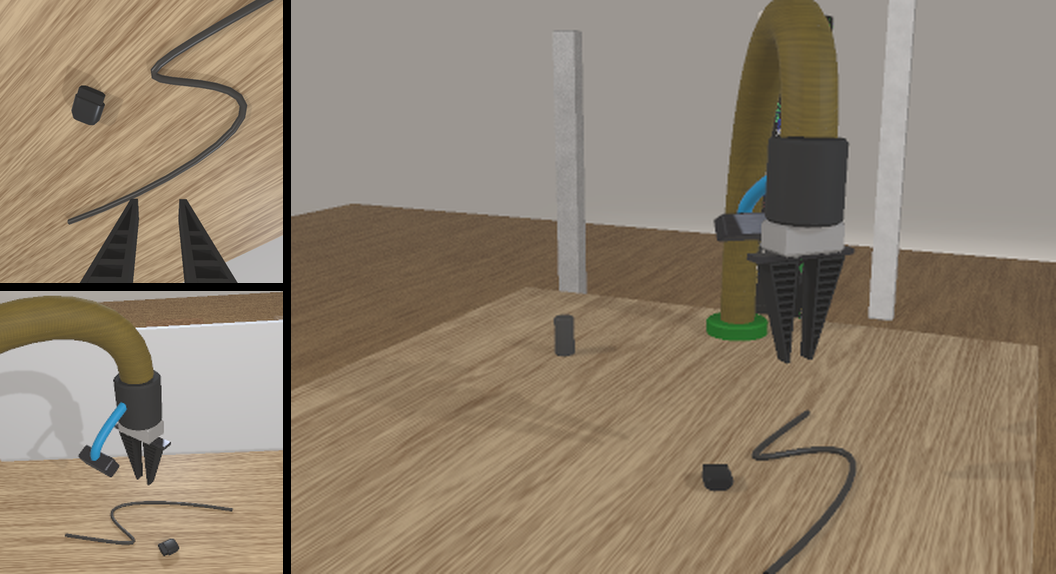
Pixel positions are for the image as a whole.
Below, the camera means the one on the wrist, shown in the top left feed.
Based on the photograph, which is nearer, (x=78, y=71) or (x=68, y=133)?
(x=78, y=71)

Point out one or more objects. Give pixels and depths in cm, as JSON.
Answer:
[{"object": "plug", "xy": [88, 105], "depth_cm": 21.4}]

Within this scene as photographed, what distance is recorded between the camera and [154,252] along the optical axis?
0.318 m

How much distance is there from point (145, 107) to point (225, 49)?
0.088 metres

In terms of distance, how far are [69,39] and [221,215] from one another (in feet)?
0.833

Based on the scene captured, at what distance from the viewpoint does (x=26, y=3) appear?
19.6 centimetres

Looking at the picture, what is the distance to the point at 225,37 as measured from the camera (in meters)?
0.193

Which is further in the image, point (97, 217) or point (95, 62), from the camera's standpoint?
point (97, 217)

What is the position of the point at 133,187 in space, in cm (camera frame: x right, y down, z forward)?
(-1.0, 5.4, 27.1)

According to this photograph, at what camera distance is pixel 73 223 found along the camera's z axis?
0.304 metres

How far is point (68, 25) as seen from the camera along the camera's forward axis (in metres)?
0.200

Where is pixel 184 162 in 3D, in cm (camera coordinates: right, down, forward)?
(4.7, 2.4, 25.1)

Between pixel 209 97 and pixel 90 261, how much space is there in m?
0.282

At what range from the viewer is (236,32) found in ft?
0.627

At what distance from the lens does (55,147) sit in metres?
0.255

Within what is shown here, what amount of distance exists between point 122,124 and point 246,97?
0.123m

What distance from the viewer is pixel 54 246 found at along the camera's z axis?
1.071 feet
